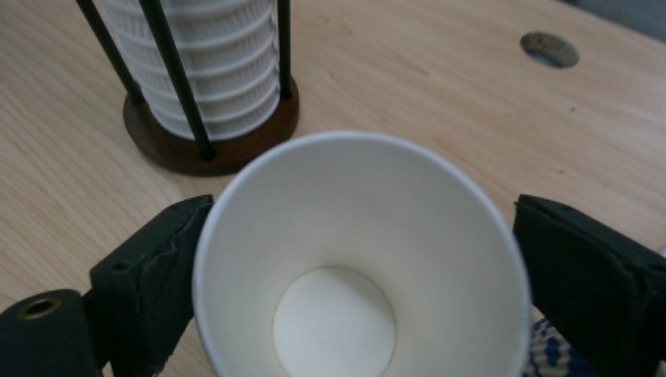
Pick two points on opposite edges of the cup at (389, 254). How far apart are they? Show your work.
Physical span ≈ 7.3 cm
Edge pixels: (197, 254), (519, 254)
Apparent span = 519 - 197 = 322 px
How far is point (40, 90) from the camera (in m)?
0.221
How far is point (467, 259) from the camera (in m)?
0.088
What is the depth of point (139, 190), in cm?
18.8
